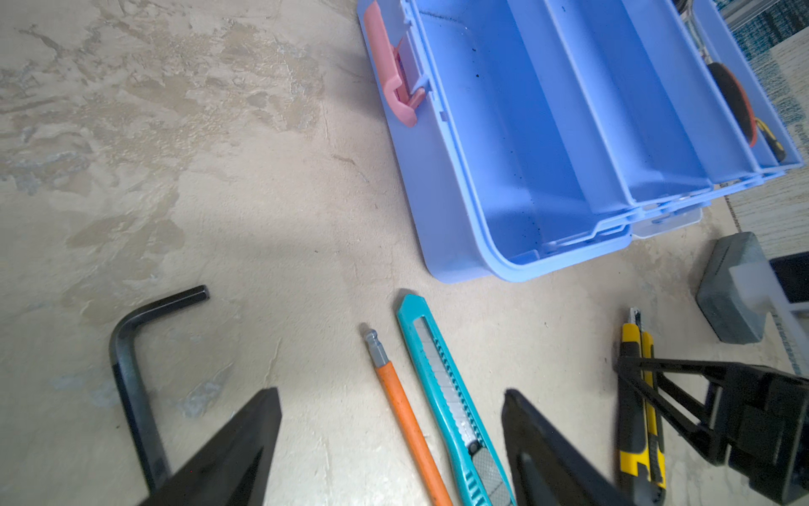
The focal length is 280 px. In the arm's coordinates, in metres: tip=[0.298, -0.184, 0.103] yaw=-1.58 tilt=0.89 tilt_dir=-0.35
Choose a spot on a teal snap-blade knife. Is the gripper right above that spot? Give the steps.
Teal snap-blade knife: pixel (447, 394)
Where the gripper would land: (329, 386)
Gap right in the image ≈ 0.076 m
Gap up in the image ≈ -0.007 m
Image right, in the arm's axes = (cos(yaw), sin(yaw)) = (cos(-1.58), sin(-1.58)) = (-0.009, -1.000)
Image up, in the arm's axes = (-sin(yaw), cos(yaw)) = (1.000, -0.009)
Move = gap right · image right + gap up · image up = 0.076 · (-0.009, -1.000) + (-0.007) · (1.000, -0.009) = (-0.008, -0.076) m
New position = tip + move = (0.298, -0.184) + (-0.008, -0.076) = (0.290, -0.260) m
Distance to move = √((-0.008)² + (-0.076)²) = 0.076 m
Lined up (within 0.02 m)? 0.076 ≥ 0.02, so no
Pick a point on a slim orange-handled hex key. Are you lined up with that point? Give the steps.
Slim orange-handled hex key: pixel (407, 421)
Where the gripper would land: (329, 386)
Gap right in the image ≈ 0.046 m
Gap up in the image ≈ -0.020 m
Image right, in the arm's axes = (cos(yaw), sin(yaw)) = (cos(-1.58), sin(-1.58)) = (-0.009, -1.000)
Image up, in the arm's axes = (-sin(yaw), cos(yaw)) = (1.000, -0.009)
Move = gap right · image right + gap up · image up = 0.046 · (-0.009, -1.000) + (-0.020) · (1.000, -0.009) = (-0.020, -0.046) m
New position = tip + move = (0.298, -0.184) + (-0.020, -0.046) = (0.278, -0.230) m
Distance to move = √((-0.020)² + (-0.046)²) = 0.050 m
Lined up (within 0.02 m)? 0.050 ≥ 0.02, so no
